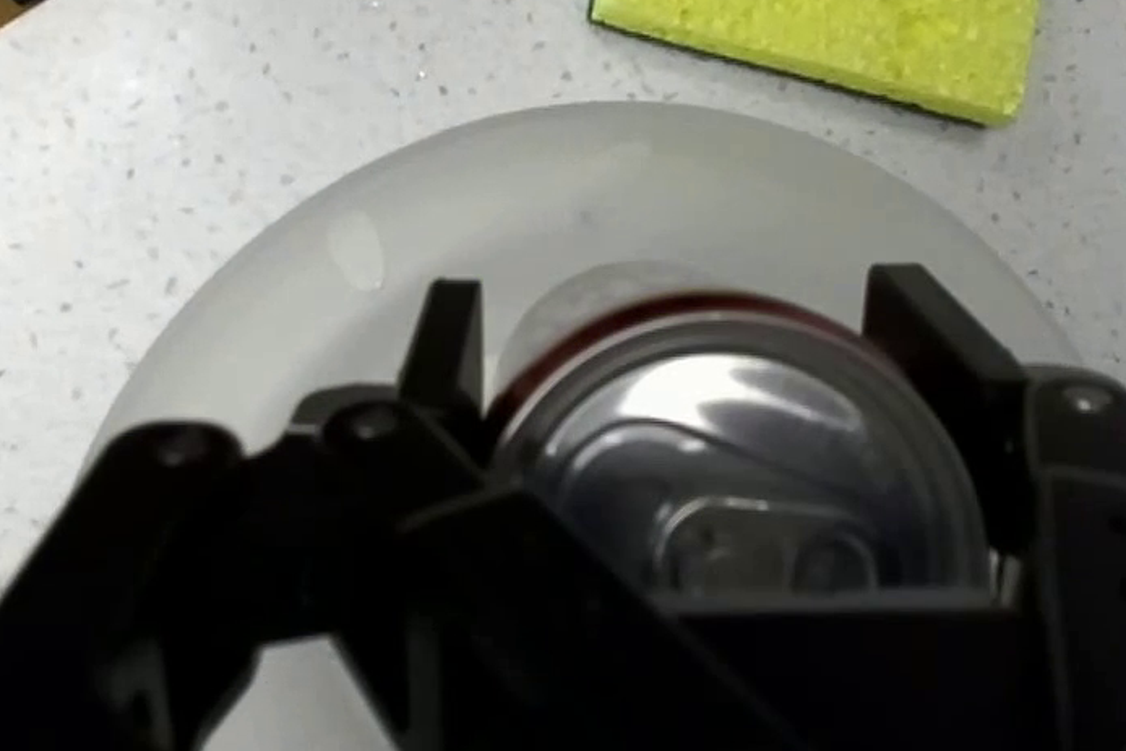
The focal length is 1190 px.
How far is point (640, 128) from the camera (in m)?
0.235
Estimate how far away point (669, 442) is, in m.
0.134
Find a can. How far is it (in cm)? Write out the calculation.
Position in the image: (722, 435)
Opposite edges: (502, 429), (941, 429)
Span in the image = 941 - 502 = 439 px
Actual span ≈ 5.0 cm
Distance = focal length × actual span / span in the image = 1190 × 5.0 / 439 = 13.6 cm
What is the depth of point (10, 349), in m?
0.273
